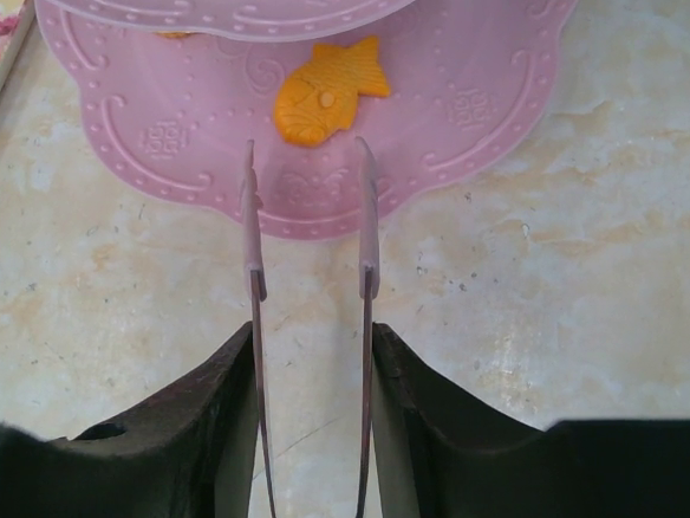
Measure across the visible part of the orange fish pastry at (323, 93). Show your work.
Real span ≈ 6.2 cm
Edges: (279, 132), (377, 47)
Span in pixels = √((377 - 279)² + (132 - 47)²) = 130 px
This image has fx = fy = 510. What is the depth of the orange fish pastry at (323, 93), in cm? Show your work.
Distance = focal length · real span / span in pixels = 510 · 6.2 / 130 = 24.3 cm
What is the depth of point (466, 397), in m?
0.090
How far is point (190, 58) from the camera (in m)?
0.260
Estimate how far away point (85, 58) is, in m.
0.255
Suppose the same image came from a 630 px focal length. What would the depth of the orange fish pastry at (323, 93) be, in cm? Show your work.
Distance = focal length · real span / span in pixels = 630 · 6.2 / 130 = 30.0 cm
